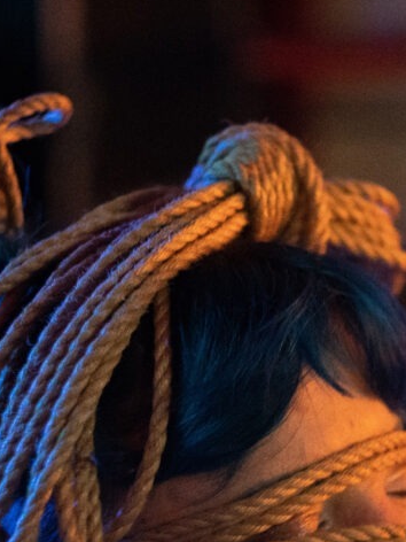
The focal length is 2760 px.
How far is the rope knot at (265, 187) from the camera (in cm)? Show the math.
Edge pixels: (207, 142), (329, 233)
True size ≈ 5.9 cm
Size in the image = sqrt((329 - 207)^2 + (233 - 142)^2) = 152 px
Depth = focal length * true size / size in the image = 2760 * 5.9 / 152 = 107.1 cm
